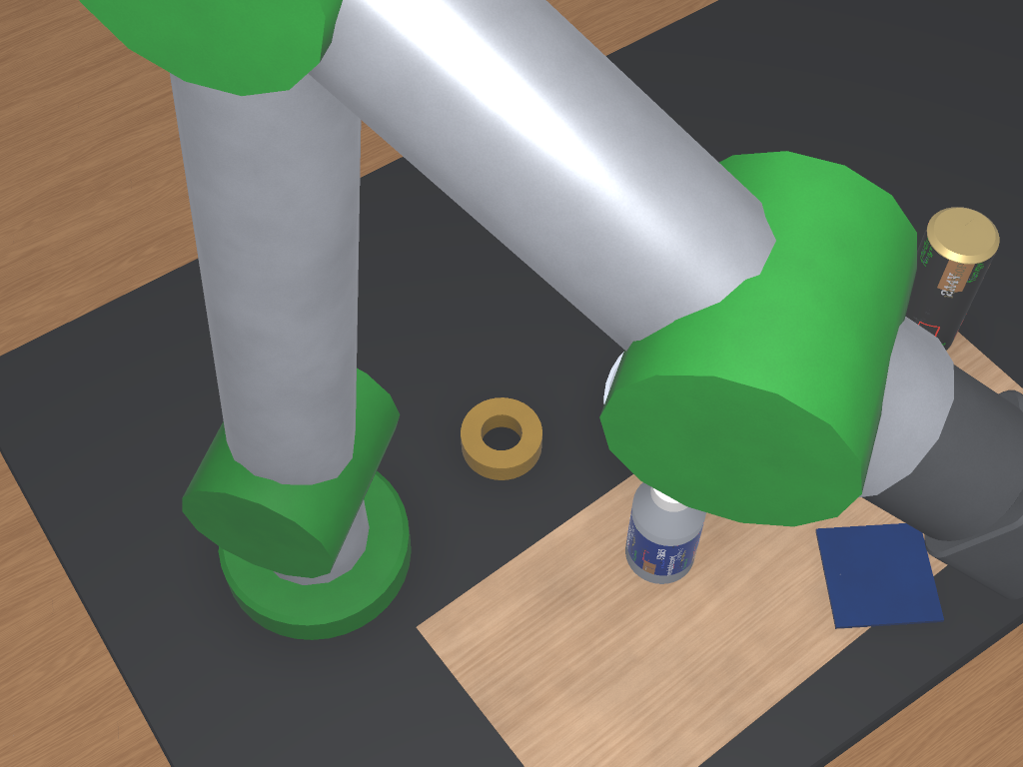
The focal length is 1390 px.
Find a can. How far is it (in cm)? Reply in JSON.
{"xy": [950, 270], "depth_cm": 103.0}
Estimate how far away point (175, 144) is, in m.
2.448
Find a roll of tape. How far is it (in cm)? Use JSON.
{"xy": [502, 417], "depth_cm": 108.5}
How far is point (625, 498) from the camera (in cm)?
106.3
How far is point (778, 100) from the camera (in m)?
1.282
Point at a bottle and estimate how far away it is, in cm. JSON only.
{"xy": [661, 536], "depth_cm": 96.2}
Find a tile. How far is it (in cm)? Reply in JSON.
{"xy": [878, 575], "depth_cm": 102.5}
